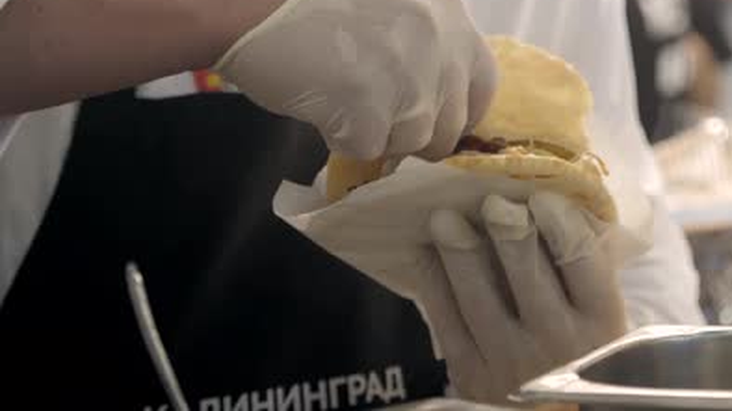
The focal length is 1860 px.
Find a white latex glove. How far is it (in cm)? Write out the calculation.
Position in the image: (370, 60)
Opposite edges: (236, 41), (493, 82)
Apparent size = √((493 - 236)² + (82 - 41)²) = 260 px
Actual size ≈ 11.3 cm
Distance from the camera = focal length · actual size / apparent size = 1860 · 11.3 / 260 = 80.8 cm
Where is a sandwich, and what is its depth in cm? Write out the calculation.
Position in the image: (517, 134)
Opposite edges: (327, 164), (584, 123)
Apparent size = √((584 - 327)² + (164 - 123)²) = 260 px
Actual size ≈ 12.5 cm
Distance from the camera = focal length · actual size / apparent size = 1860 · 12.5 / 260 = 89.4 cm
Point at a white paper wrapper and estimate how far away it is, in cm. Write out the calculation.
Position in the image: (407, 209)
Opposite edges: (285, 220), (649, 212)
Apparent size = √((649 - 285)² + (220 - 212)²) = 364 px
Actual size ≈ 16.7 cm
Distance from the camera = focal length · actual size / apparent size = 1860 · 16.7 / 364 = 85.3 cm
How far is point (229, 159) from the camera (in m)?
1.008
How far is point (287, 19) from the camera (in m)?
0.778
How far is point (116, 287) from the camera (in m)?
0.985
